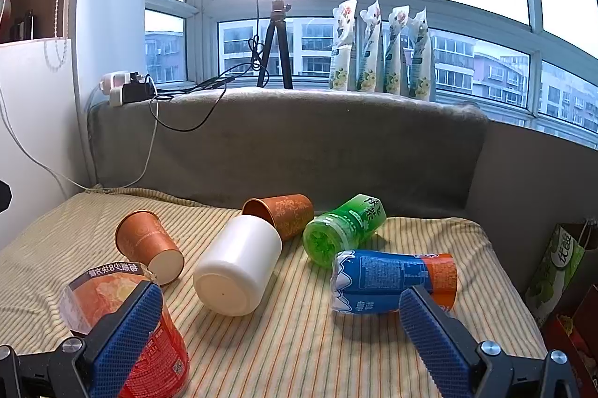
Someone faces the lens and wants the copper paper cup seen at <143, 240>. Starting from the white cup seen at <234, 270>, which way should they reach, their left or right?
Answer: right
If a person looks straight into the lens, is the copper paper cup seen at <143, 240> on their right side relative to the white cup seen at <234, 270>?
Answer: yes
